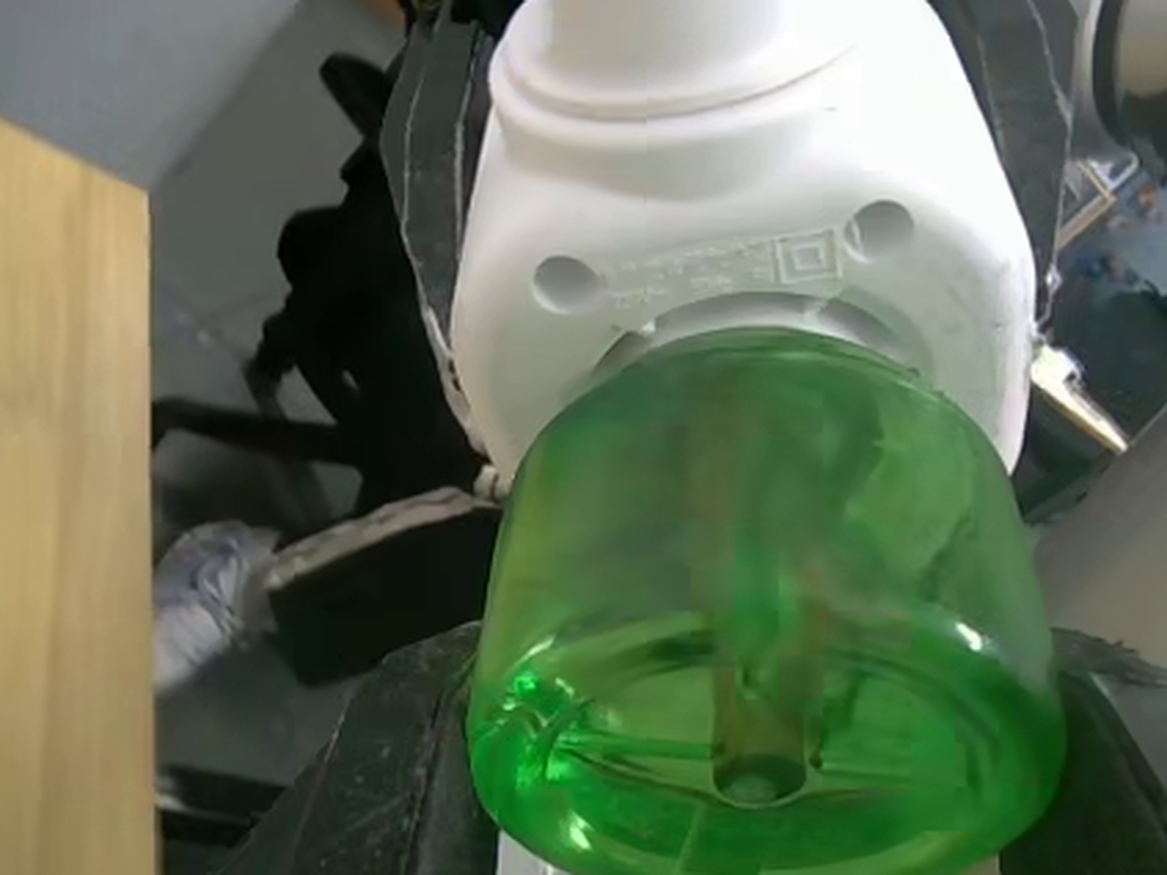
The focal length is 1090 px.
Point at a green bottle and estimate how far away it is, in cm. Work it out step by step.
Position in the image: (766, 692)
Endpoints: (485, 620), (1044, 620)
Size in pixels = 1044 − 485 = 559 px
Real size ≈ 4.0 cm
Distance = focal length × real size ÷ size in pixels = 1090 × 4.0 ÷ 559 = 7.8 cm
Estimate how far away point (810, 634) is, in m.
0.068
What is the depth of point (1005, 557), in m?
0.078
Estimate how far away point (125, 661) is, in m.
0.346
